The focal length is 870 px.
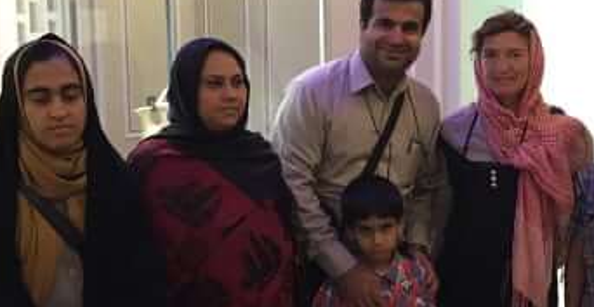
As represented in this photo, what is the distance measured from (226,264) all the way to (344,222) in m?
0.36

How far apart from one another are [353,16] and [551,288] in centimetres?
269

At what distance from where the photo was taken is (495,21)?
195cm

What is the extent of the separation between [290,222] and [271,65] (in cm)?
260

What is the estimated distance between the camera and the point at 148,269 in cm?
162

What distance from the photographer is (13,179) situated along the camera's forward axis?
1.54 metres

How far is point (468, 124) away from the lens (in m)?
2.03

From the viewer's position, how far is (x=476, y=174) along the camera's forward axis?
6.48ft

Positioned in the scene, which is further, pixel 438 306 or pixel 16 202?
pixel 438 306

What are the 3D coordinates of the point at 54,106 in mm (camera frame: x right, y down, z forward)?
(-421, -81, 1534)

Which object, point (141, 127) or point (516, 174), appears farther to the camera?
point (141, 127)

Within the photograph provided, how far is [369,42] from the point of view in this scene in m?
2.01

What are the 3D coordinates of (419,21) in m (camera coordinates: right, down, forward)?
(0.28, -0.30, 1.99)

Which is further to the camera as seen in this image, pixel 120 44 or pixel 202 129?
pixel 120 44

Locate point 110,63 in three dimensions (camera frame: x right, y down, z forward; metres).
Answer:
(-0.84, -0.40, 3.96)

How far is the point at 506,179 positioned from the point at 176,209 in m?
0.75

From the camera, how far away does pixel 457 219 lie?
6.57 ft

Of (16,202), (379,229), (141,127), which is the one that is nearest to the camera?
(16,202)

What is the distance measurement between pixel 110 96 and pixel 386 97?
2078mm

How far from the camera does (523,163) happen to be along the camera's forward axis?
192 centimetres

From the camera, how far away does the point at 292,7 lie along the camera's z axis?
4525 mm

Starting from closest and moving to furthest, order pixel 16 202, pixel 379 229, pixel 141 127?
1. pixel 16 202
2. pixel 379 229
3. pixel 141 127

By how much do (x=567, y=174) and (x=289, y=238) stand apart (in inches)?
26.0
